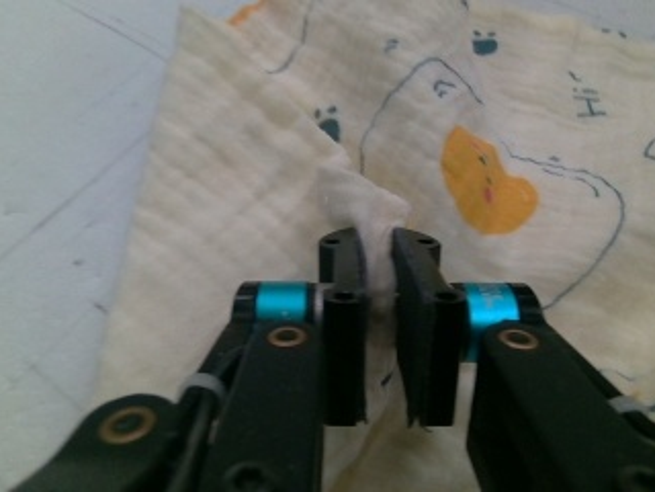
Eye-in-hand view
Please report the distance between the lens and the spot at (44, 249). Measure in centimetres.
Answer: Close to 12.6 centimeters.
does the camera sit more than 6 centimeters from the cloth at (535, 154)
(Y/N)
Answer: Y
Can you estimate how far the spot at (447, 132) is from the cloth at (535, 154)? Measure in centimetres.
Answer: ~3.4 centimeters
The spot at (447, 132) and the spot at (281, 68): which one is nearer to the camera?
Answer: The spot at (447, 132), I think.
